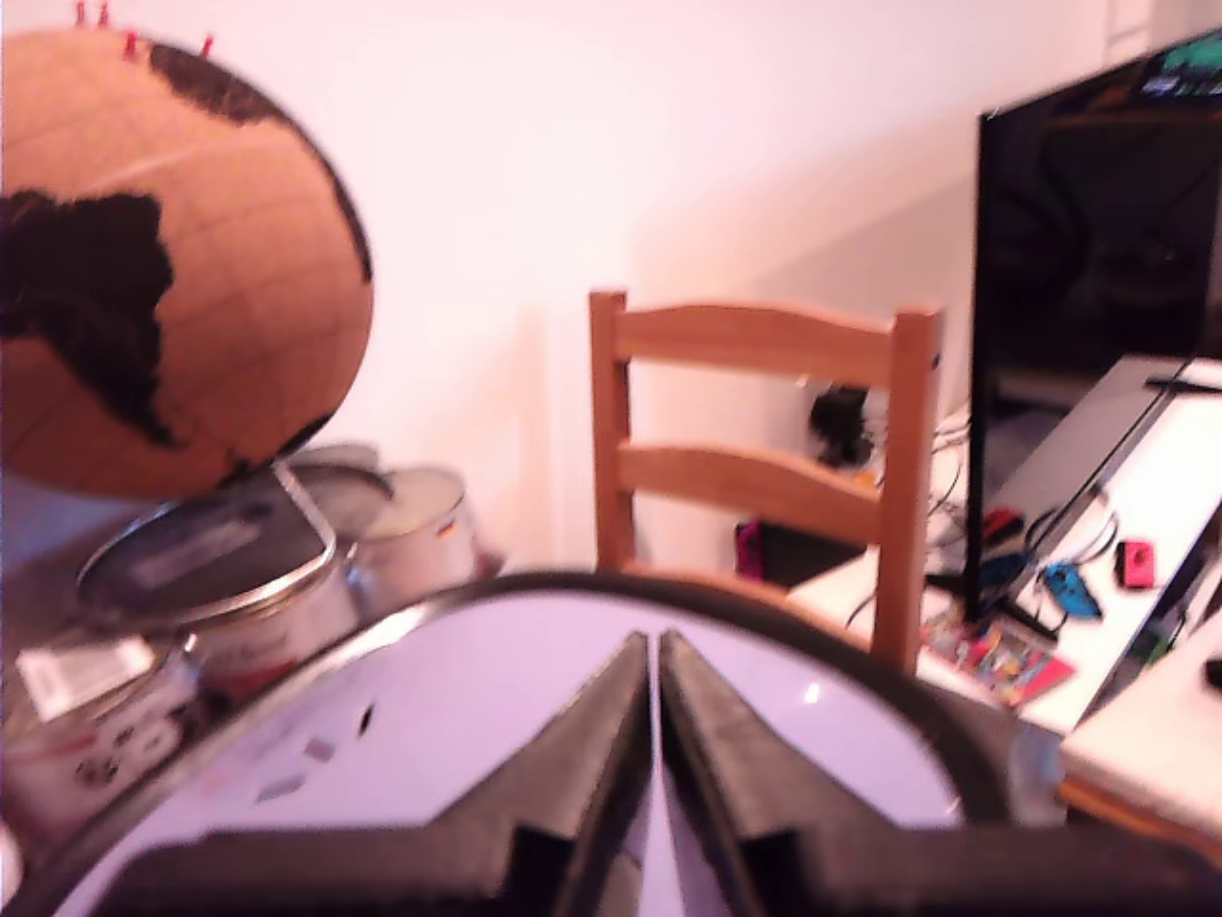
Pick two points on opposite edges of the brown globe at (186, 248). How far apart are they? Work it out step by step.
True size ~ 21.7 cm
Edges: (186, 52), (186, 495)
Apparent size = 495 - 52 = 443 px
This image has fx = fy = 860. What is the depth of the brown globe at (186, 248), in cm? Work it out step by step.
Depth = focal length * true size / apparent size = 860 * 21.7 / 443 = 42.1 cm
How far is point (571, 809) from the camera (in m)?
0.08
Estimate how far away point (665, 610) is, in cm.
25.7
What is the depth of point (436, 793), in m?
0.21
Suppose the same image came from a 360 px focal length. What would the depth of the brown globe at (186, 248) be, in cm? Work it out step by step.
Depth = focal length * true size / apparent size = 360 * 21.7 / 443 = 17.6 cm
